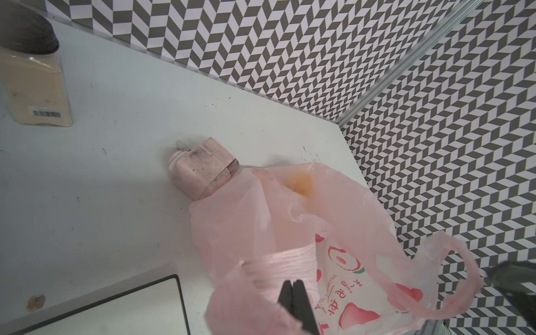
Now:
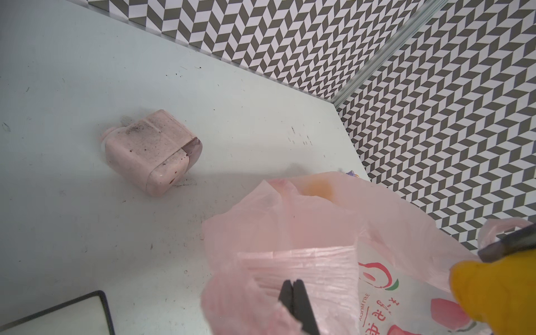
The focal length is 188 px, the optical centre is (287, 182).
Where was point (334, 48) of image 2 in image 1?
[340, 79]
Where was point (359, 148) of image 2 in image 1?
[362, 165]
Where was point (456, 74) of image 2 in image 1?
[446, 103]
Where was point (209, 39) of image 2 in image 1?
[236, 73]
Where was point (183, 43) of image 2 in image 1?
[215, 76]
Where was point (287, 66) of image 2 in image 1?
[299, 93]
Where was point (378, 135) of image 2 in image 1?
[379, 153]
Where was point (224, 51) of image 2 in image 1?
[246, 82]
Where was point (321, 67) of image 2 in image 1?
[327, 93]
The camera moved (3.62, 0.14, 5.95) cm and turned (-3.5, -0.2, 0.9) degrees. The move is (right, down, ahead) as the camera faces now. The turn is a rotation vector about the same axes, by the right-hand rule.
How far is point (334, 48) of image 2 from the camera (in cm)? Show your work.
Same point in image 1: (340, 79)
Lens distortion: small, but non-square pixels can throw off triangulation
Depth ≈ 56.6 cm
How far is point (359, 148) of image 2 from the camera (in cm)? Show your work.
Same point in image 1: (362, 165)
Lens distortion: small
With the camera's turn undone = (362, 165) rotated by (3.5, 0.2, -0.9) degrees = (363, 152)
Shift in x = 363 − 359 = 4 px, too small to triangulate
Depth ≈ 75.4 cm
